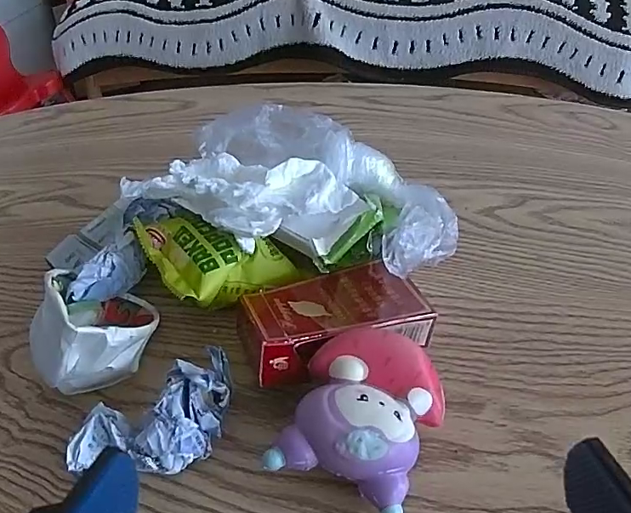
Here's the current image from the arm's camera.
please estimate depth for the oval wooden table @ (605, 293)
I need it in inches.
Roughly 11.3 inches.
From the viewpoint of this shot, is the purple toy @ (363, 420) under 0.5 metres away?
Yes.
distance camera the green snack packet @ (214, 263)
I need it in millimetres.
Roughly 267 millimetres.
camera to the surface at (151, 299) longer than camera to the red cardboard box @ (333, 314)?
Yes.
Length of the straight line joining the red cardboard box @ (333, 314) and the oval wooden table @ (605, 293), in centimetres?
Roughly 17.4 centimetres.
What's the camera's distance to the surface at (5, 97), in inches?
Roughly 43.6 inches.
